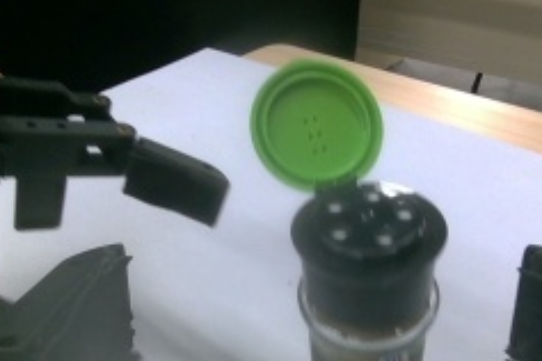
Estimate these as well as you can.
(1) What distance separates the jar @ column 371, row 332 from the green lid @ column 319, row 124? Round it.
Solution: About 7 centimeters
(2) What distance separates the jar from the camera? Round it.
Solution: About 14 centimeters
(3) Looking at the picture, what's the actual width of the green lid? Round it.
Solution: About 4 centimeters
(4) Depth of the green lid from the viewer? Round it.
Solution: About 15 centimeters
